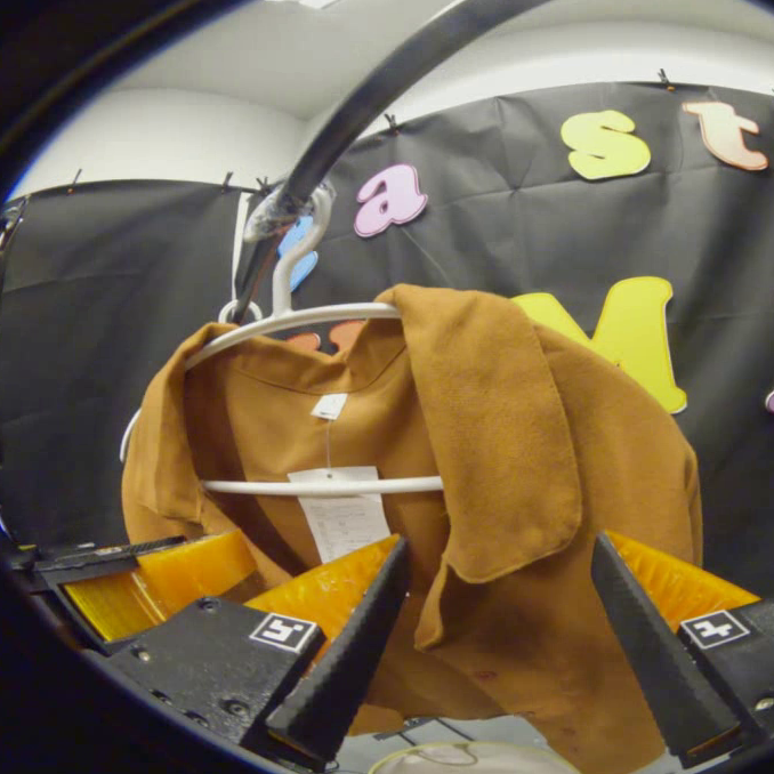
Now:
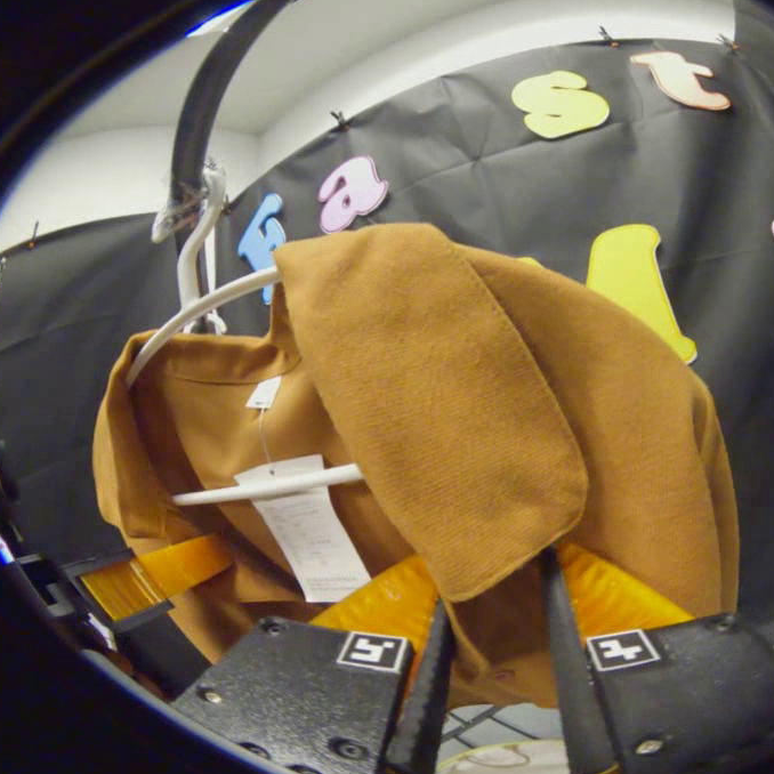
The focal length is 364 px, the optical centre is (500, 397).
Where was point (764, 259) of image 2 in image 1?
[765, 324]
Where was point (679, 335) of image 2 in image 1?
[674, 386]
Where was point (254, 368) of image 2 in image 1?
[320, 380]
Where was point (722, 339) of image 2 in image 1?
[711, 394]
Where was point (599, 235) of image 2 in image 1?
[617, 283]
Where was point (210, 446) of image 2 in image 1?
[265, 443]
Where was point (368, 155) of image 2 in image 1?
[412, 165]
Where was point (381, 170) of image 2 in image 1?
[423, 182]
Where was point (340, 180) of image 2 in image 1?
[381, 185]
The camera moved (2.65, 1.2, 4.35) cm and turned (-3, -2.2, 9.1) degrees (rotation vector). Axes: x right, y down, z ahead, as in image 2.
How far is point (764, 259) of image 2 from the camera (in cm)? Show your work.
Same point in image 1: (765, 324)
Lens distortion: too large to triangulate
Depth by eye ≈ 50.3 cm
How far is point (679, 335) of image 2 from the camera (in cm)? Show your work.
Same point in image 1: (674, 386)
Lens distortion: too large to triangulate
Depth by eye ≈ 59.0 cm
